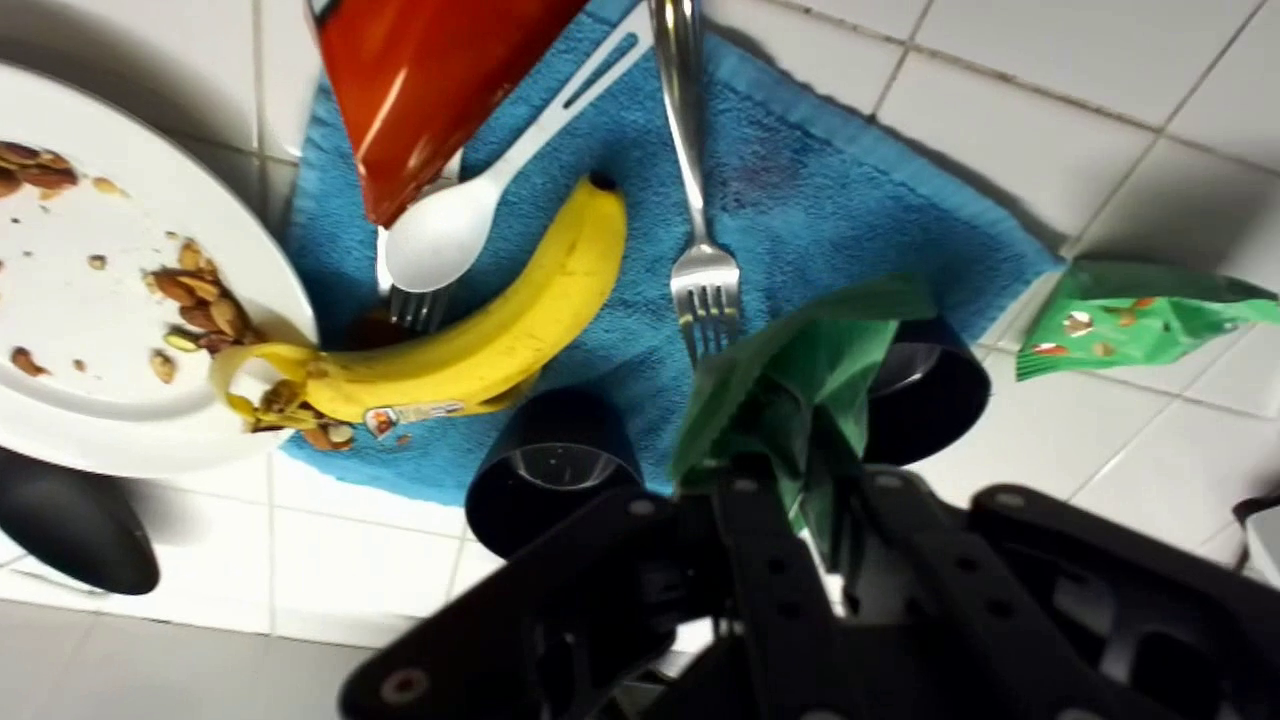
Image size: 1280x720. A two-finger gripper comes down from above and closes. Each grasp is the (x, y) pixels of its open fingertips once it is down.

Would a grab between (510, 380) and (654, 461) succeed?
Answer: Yes

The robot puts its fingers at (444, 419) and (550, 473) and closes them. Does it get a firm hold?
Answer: Yes

